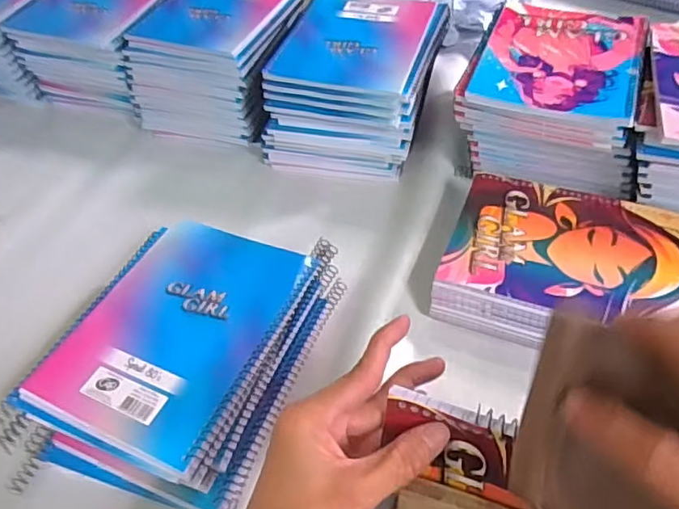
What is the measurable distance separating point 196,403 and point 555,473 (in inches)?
9.59

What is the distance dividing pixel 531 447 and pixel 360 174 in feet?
1.493

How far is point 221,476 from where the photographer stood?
1.347ft

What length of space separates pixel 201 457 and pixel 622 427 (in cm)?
26.3

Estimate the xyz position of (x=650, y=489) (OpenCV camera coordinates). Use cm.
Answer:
(10.4, 7.9, 20.1)

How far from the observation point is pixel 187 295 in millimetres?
472

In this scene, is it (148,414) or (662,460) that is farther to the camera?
(148,414)

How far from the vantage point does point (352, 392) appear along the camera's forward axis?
31.0 centimetres

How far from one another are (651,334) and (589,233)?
1.107 ft

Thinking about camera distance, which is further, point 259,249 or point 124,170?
point 124,170

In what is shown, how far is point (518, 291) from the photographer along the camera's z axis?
1.618ft

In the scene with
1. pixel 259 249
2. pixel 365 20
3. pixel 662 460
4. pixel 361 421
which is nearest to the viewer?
pixel 662 460

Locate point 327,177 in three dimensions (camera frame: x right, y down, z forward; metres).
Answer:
(-0.014, -0.089, 0.676)

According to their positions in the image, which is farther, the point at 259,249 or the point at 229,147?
the point at 229,147

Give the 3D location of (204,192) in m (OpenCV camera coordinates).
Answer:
(-0.155, -0.071, 0.663)

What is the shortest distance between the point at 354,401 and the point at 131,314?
0.751 ft

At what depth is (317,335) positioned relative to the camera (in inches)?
19.45

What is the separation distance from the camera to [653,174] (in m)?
0.548

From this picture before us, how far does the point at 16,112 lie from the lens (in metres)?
0.797

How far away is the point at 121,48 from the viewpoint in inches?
27.31

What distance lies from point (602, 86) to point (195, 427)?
1.575 feet

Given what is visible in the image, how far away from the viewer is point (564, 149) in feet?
1.893

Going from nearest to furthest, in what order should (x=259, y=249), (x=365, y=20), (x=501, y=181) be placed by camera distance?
(x=259, y=249)
(x=501, y=181)
(x=365, y=20)
